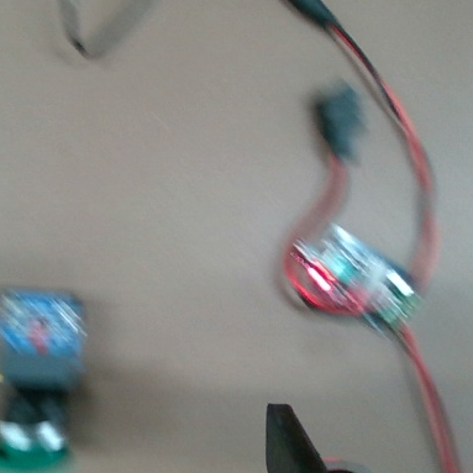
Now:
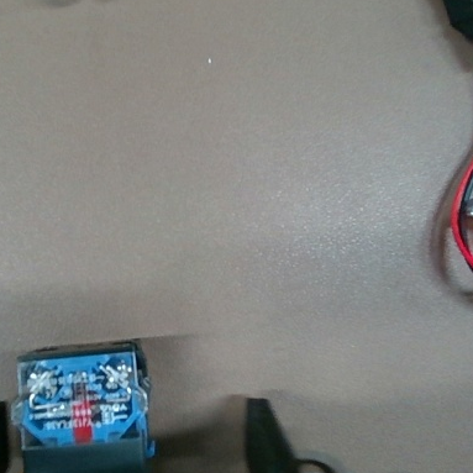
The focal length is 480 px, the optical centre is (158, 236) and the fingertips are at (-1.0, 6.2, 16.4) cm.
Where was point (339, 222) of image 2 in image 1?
[220, 242]
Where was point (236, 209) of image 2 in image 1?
[158, 221]
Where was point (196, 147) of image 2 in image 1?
[139, 175]
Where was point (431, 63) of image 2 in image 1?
[297, 147]
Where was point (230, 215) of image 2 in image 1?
[153, 225]
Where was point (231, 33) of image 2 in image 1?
[177, 105]
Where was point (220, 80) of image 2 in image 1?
[163, 134]
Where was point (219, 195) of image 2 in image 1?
[148, 210]
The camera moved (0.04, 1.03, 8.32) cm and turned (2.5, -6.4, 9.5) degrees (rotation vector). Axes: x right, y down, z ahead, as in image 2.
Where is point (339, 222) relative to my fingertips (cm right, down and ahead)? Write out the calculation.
In image 1: (220, 242)
Lens distortion: small
Corrected for the turn = (220, 242) rotated by (-2.5, 6.4, -9.5) degrees = (277, 248)
Disparity in x = 277 - 339 = -62 px
Pixels from centre = 277 - 158 = 119 px
Depth = (focal length × move right - pixels from centre × move ahead) / disparity = (480 × 0.04 - 119 × 8.32) / (-62) = (19.2 - 990.08) / (-62) = -970.88 / (-62) = 15.7 cm
Right of the camera = (x - centre x) × depth / focal length = (339 - 158) × 15.7 / 480 = 5.9 cm
Down from the camera = (y - centre y) × depth / focal length = (222 - 236) × 15.7 / 480 = -0.5 cm
From the fingertips = (right, down, depth) - fingertips = (5.9, -0.5, 15.7) - (-1.0, 6.2, 16.4) = (6.9, -6.7, -0.7) cm
Would closing now pinch that exact spot? no
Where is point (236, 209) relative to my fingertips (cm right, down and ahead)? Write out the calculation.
In image 1: (158, 221)
Lens distortion: small
Corrected for the turn = (158, 221) rotated by (-2.5, 6.4, -9.5) degrees = (211, 238)
Disparity in y = 238 - 209 = 29 px
Pixels from centre = 238 - 236 = 2 px
Depth = (focal length × move down - pixels from centre × move ahead) / disparity = (480 × 1.03 - 2 × 8.32) / 29 = (494.4 - 16.64) / 29 = 477.76 / 29 = 16.5 cm
Right of the camera = (x - centre x) × depth / focal length = (236 - 158) × 16.5 / 480 = 2.7 cm
Down from the camera = (y - centre y) × depth / focal length = (209 - 236) × 16.5 / 480 = -0.9 cm
From the fingertips = (right, down, depth) - fingertips = (2.7, -0.9, 16.5) - (-1.0, 6.2, 16.4) = (3.7, -7.1, 0.1) cm
Would closing now pinch that exact spot? no
